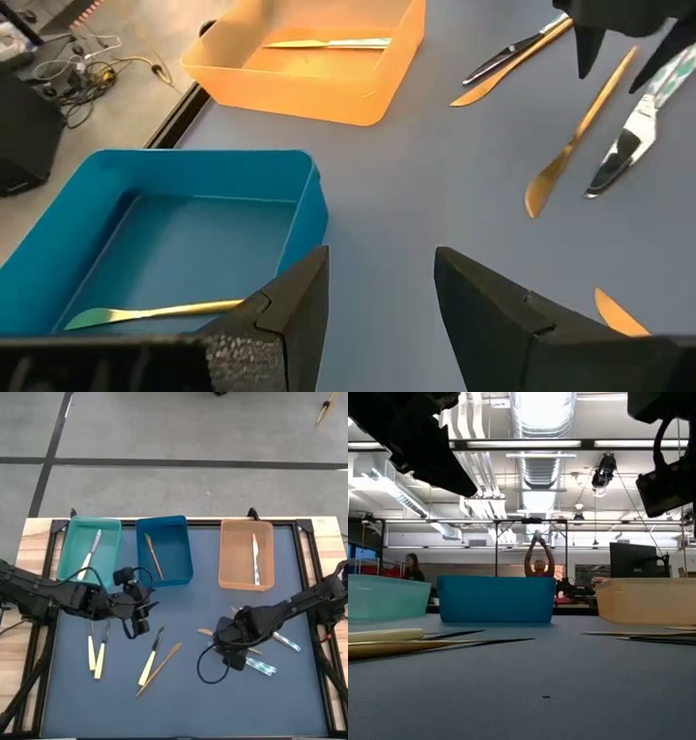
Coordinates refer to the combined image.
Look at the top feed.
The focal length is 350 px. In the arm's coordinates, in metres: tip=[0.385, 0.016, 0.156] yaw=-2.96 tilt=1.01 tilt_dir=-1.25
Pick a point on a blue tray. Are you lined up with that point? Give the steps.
Blue tray: pixel (310, 207)
Spot straight below the gripper: (419, 369)
Gap right in the image ≈ -0.067 m
Gap up in the image ≈ 0.108 m
Image right, in the arm's axes = (cos(yaw), sin(yaw)) = (cos(-2.96), sin(-2.96)) = (-0.984, -0.181)
Image up, in the arm's axes = (-sin(yaw), cos(yaw)) = (0.181, -0.984)
Move = gap right * image right + gap up * image up = -0.067 * (-0.984, -0.181) + 0.108 * (0.181, -0.984) = (0.085, -0.094) m
New position = tip + move = (0.385, 0.016) + (0.085, -0.094) = (0.470, -0.078) m
Distance to move = sqrt(0.085^2 + (-0.094)^2) = 0.127 m
Lined up (within 0.02 m)? 0.127 >= 0.02, so no
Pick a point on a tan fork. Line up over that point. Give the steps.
Tan fork: pixel (152, 314)
Spot straight below the gripper: (419, 369)
Gap right in the image ≈ -0.222 m
Gap up in the image ≈ 0.053 m
Image right, in the arm's axes = (cos(yaw), sin(yaw)) = (cos(-2.96), sin(-2.96)) = (-0.984, -0.181)
Image up, in the arm's axes = (-sin(yaw), cos(yaw)) = (0.181, -0.984)
Move = gap right * image right + gap up * image up = -0.222 * (-0.984, -0.181) + 0.053 * (0.181, -0.984) = (0.228, -0.012) m
New position = tip + move = (0.385, 0.016) + (0.228, -0.012) = (0.613, 0.004) m
Distance to move = sqrt(0.228^2 + (-0.012)^2) = 0.228 m
Lined up before moving (within 0.02 m)? 0.228 >= 0.02, so no
